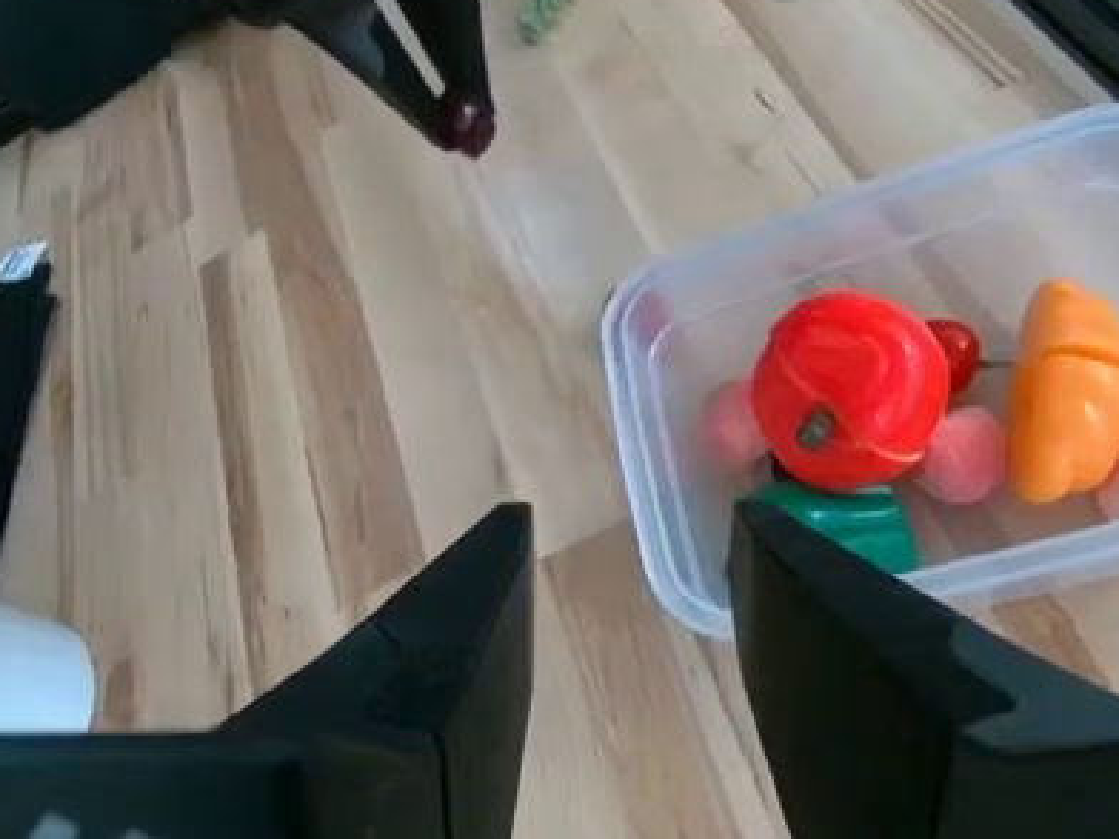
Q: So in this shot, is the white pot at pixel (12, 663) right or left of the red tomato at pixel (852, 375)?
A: left
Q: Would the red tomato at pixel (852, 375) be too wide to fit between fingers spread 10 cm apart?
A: no
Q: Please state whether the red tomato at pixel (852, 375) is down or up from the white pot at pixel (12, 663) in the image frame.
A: up
